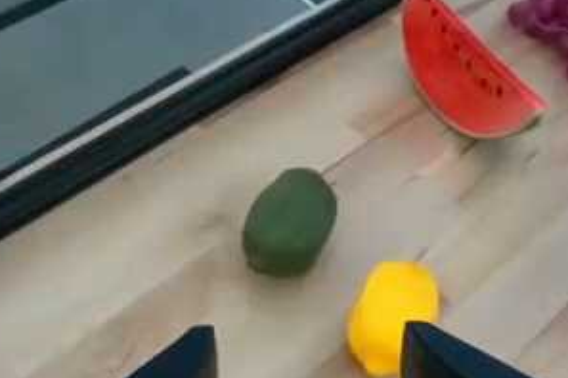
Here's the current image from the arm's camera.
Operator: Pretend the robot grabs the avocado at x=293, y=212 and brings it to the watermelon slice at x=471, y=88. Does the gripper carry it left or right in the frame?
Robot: right
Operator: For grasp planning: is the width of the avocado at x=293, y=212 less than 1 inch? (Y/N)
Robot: N
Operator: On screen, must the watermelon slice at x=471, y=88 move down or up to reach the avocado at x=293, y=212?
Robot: down
